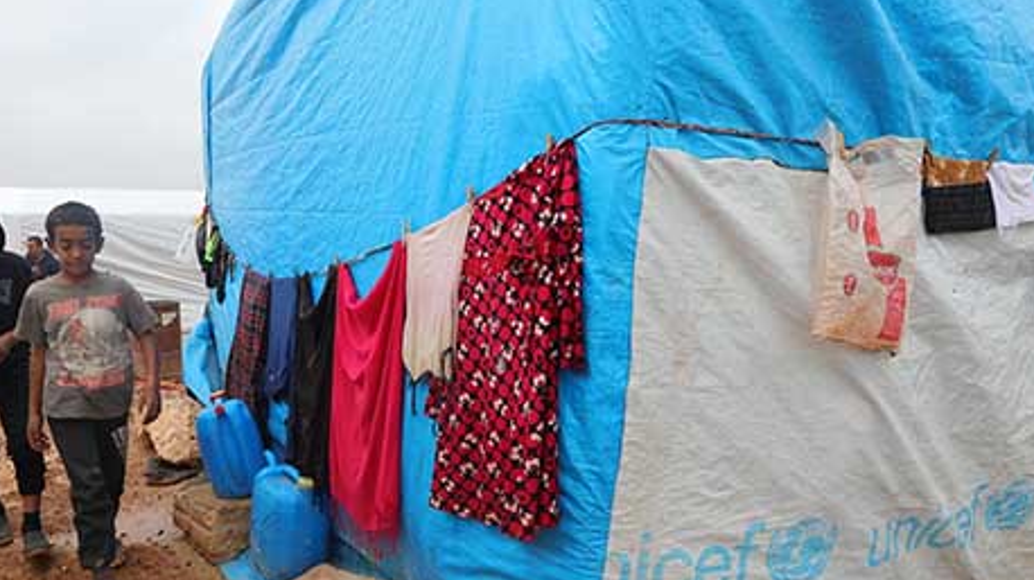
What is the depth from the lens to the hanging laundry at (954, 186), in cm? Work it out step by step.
Opposite edges: (928, 150), (928, 234)
Real size parallel to the image plane ~ 29.6 cm
Apparent size = 234 - 150 = 84 px
Focal length ~ 650 px
Distance = focal length * real size / apparent size = 650 * 29.6 / 84 = 229.0 cm
